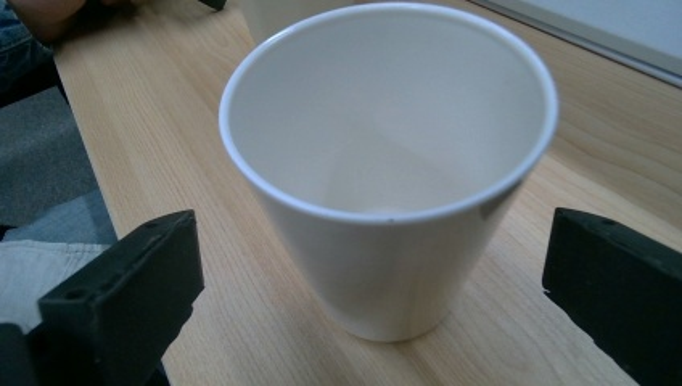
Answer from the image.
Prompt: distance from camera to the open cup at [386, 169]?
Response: The camera depth at the open cup at [386, 169] is 133 mm.

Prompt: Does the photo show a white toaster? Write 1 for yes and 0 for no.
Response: 0

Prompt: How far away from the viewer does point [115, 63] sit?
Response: The range from the camera to point [115, 63] is 292 mm.

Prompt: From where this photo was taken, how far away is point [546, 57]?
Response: The camera sees point [546, 57] at a depth of 236 mm.

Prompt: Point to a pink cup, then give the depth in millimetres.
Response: I'd need a view that shows the pink cup, and this one doesn't.

